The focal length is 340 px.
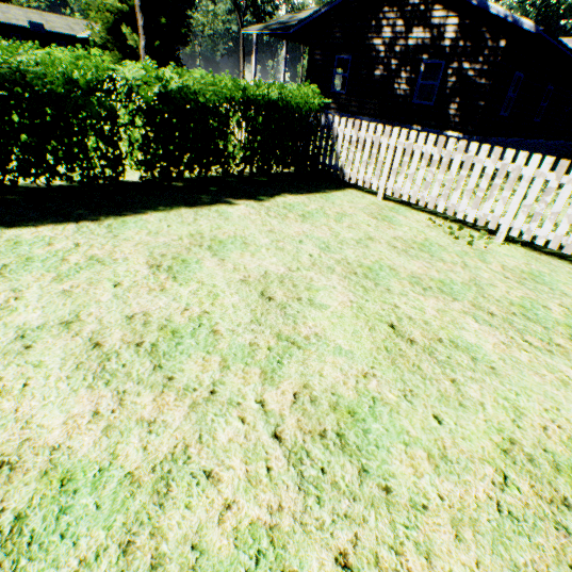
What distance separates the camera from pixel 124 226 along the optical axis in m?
4.57

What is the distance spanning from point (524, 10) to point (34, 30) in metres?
86.3

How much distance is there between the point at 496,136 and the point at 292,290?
17.0 meters

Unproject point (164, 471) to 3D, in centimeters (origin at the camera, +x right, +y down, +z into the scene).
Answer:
(-64, 98, 177)

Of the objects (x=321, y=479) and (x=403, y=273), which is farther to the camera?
(x=403, y=273)

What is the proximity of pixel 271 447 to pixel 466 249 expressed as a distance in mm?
4642

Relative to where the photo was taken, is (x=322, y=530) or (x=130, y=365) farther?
(x=130, y=365)

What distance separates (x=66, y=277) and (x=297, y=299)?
7.29ft

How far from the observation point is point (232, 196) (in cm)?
634

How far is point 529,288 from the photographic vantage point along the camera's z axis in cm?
426

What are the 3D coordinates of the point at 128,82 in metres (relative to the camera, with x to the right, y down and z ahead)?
(-2.41, -3.11, 5.48)

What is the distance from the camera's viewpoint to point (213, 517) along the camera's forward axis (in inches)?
62.7

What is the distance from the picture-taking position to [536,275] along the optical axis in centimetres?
466

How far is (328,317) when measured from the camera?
3.19 meters

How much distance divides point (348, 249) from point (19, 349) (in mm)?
3690

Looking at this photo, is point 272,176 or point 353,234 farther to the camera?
point 272,176

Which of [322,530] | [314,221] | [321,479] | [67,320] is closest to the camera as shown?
[322,530]

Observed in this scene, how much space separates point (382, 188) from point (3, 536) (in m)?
7.32

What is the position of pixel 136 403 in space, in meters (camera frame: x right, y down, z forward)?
(-0.93, 0.74, 2.13)

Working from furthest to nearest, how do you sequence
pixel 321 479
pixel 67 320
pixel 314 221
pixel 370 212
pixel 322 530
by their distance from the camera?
pixel 370 212, pixel 314 221, pixel 67 320, pixel 321 479, pixel 322 530

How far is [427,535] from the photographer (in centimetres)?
160

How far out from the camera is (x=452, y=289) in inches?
157

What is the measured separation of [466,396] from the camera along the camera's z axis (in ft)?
8.06
